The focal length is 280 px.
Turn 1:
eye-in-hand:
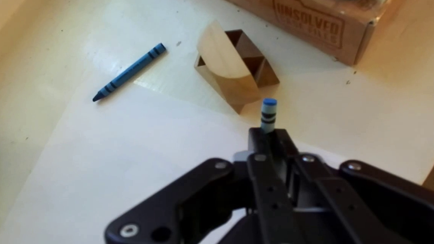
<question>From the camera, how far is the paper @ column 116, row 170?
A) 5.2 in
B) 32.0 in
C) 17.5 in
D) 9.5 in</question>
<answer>D</answer>
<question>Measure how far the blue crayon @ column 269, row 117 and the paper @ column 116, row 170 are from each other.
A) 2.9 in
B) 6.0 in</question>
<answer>B</answer>
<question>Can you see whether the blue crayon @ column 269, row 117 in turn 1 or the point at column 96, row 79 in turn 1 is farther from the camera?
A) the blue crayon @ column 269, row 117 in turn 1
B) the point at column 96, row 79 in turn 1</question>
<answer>B</answer>
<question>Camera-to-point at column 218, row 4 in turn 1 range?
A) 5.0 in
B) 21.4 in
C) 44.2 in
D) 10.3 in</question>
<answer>D</answer>
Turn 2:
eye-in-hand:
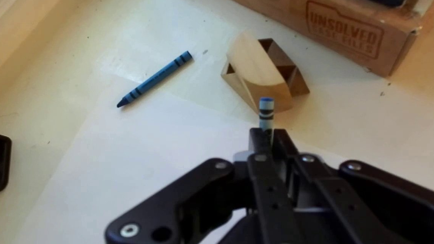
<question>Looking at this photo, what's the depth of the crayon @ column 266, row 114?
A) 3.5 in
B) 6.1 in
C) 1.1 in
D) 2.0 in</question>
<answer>B</answer>
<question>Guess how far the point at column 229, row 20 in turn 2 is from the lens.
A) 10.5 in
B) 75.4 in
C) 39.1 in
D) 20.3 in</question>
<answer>A</answer>
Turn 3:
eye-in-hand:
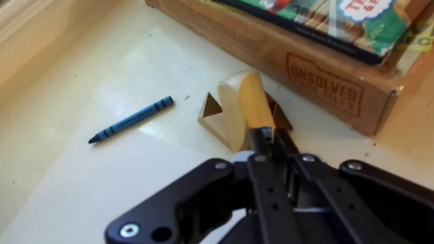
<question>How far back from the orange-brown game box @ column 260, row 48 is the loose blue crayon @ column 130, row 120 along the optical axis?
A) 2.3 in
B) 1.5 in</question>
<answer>B</answer>
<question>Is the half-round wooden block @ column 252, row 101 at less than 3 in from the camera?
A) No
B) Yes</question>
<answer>A</answer>
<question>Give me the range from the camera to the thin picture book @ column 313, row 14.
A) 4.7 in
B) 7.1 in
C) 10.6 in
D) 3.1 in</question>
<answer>B</answer>
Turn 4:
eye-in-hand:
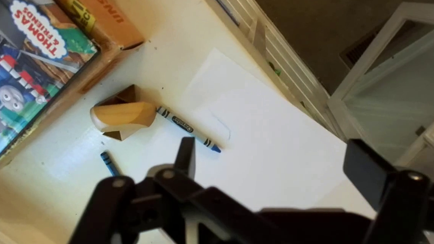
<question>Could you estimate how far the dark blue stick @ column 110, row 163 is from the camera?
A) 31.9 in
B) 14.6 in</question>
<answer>B</answer>
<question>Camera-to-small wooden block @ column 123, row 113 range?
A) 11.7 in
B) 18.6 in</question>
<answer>A</answer>
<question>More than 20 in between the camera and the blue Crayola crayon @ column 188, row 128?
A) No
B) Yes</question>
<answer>A</answer>
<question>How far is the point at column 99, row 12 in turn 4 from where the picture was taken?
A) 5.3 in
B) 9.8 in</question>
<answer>B</answer>
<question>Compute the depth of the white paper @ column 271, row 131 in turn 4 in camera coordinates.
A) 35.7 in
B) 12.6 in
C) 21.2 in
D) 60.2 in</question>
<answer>B</answer>
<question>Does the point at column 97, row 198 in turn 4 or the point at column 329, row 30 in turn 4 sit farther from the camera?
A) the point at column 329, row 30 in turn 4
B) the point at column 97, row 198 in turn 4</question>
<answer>A</answer>
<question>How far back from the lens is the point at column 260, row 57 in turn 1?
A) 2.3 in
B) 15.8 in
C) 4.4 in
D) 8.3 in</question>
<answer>D</answer>
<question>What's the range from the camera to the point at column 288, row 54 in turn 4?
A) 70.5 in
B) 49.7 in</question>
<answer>B</answer>
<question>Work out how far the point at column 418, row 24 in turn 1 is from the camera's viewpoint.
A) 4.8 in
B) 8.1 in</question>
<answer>B</answer>
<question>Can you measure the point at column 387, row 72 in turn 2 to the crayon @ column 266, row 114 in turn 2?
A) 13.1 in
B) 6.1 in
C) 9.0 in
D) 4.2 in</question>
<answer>D</answer>
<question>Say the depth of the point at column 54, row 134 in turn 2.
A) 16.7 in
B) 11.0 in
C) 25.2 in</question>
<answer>B</answer>
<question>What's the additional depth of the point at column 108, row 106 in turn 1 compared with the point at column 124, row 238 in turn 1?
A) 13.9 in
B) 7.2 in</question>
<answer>B</answer>
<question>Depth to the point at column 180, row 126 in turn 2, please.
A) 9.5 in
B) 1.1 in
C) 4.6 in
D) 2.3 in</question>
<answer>A</answer>
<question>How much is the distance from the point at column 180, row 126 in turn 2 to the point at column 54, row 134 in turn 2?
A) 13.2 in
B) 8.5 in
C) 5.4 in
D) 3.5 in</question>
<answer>C</answer>
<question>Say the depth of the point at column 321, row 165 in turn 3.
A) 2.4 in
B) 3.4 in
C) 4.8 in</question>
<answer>C</answer>
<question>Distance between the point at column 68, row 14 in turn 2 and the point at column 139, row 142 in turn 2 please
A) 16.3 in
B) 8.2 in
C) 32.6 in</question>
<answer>B</answer>
